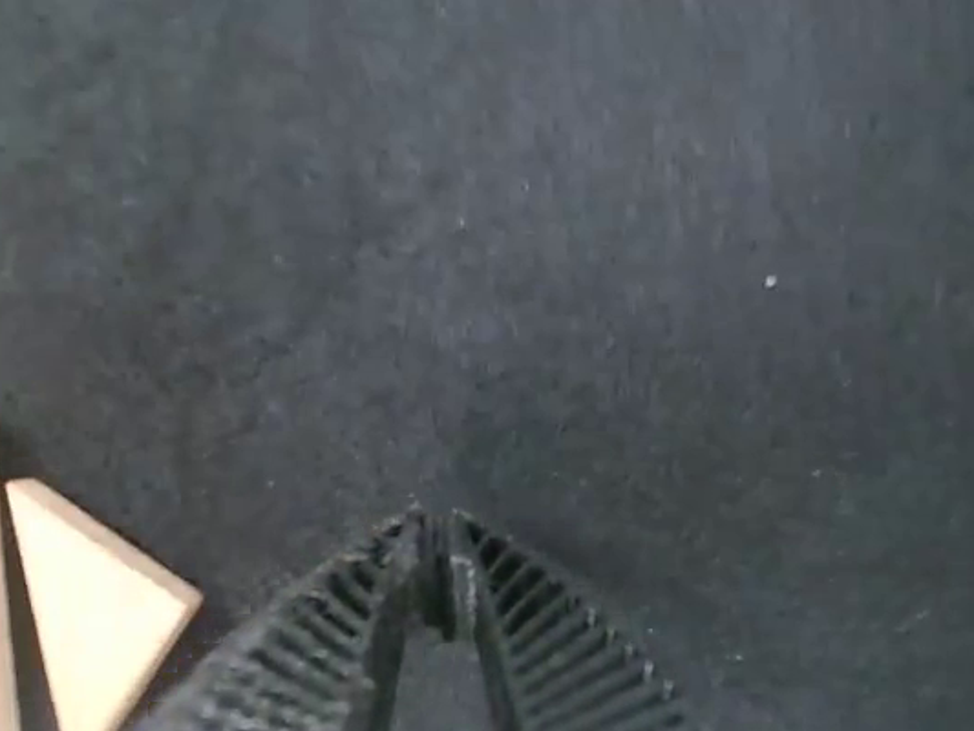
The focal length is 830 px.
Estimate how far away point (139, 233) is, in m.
0.136
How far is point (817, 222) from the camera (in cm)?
13.2
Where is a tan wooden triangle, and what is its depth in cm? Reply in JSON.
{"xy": [84, 613], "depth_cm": 13.5}
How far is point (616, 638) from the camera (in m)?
0.101
